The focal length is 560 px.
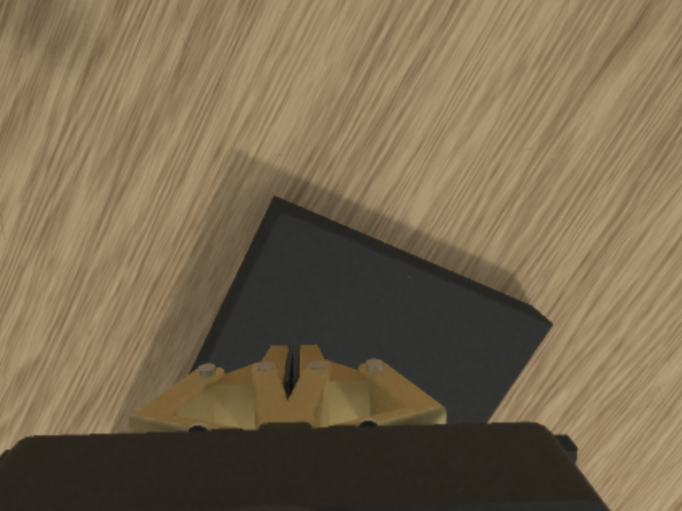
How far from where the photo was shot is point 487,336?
0.852 feet

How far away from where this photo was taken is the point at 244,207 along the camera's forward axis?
0.760 ft

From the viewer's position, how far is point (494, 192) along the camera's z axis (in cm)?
25.5

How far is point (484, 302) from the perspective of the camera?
0.252 meters

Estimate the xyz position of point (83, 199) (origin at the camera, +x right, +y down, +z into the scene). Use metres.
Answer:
(-0.102, -0.022, 0.216)

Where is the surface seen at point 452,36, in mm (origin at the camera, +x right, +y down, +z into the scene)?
(44, -87, 224)

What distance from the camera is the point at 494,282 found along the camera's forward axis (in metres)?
0.274

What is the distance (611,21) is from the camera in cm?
23.7

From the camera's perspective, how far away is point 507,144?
24.7 centimetres

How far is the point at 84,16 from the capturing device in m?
0.192

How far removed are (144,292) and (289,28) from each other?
0.123m

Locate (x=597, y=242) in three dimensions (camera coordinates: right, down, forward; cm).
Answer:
(12.5, -0.6, 27.9)

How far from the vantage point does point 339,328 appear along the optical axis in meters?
0.240
